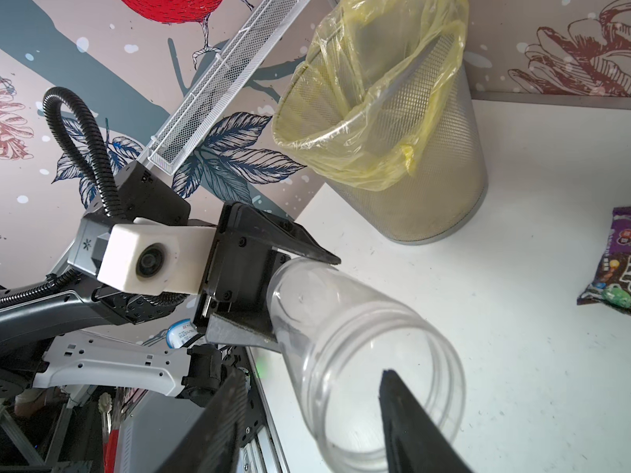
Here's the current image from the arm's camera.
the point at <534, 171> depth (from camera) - 41.0 centimeters
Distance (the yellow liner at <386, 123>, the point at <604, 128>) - 35.0 centimeters
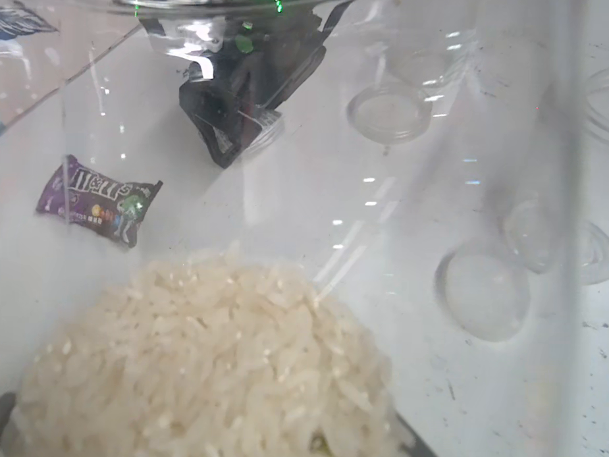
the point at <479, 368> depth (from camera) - 30.2 centimeters
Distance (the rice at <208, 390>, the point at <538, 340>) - 28.1 centimeters
